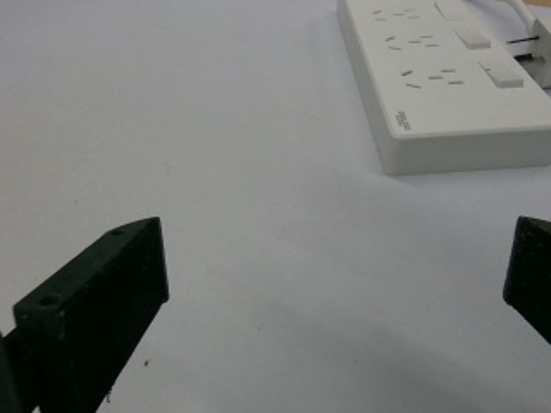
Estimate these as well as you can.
In this image, is the strip seen at [445, 85] over 8.7 cm away from the camera? Yes or no?
Answer:
Yes
In this image, is the spot at [123, 384] over 30 cm away from the camera? Yes or no?
Answer:
No
In this image, is the spot at [469, 81] over 30 cm away from the camera? Yes or no?
Answer:
No
